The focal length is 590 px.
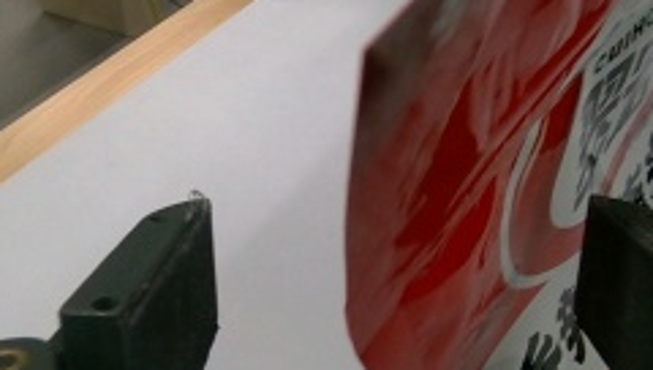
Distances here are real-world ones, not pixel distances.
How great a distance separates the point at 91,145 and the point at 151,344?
13.80 inches

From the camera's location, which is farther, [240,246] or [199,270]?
[240,246]

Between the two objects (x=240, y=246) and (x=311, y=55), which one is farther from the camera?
(x=311, y=55)

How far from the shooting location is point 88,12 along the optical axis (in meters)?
1.797

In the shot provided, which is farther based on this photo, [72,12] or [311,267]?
[72,12]

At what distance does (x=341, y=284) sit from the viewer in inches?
11.25

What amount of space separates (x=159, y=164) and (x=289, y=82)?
0.108 meters

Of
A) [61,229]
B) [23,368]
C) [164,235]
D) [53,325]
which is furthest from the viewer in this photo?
[61,229]

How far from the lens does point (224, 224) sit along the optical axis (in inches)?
12.80

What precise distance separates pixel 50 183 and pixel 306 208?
169mm

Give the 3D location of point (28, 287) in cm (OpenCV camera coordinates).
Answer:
(-15.7, 5.4, 31.1)

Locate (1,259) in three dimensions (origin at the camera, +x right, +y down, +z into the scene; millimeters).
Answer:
(-181, 42, 328)

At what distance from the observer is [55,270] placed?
0.316 metres

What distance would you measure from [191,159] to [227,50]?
0.128m

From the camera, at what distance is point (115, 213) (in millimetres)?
342

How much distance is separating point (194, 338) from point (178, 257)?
16mm

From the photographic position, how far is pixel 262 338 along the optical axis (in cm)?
26.9

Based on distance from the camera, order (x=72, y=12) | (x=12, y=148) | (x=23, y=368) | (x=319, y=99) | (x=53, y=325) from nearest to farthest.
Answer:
(x=23, y=368)
(x=53, y=325)
(x=319, y=99)
(x=12, y=148)
(x=72, y=12)

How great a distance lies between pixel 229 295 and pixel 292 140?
0.118 metres

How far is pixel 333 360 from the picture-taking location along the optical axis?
25.6 centimetres

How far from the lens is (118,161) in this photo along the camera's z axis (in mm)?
377

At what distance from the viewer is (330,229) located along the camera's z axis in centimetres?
31.1

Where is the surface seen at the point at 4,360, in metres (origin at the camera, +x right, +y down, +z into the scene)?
(-0.036, 0.020, 0.066)
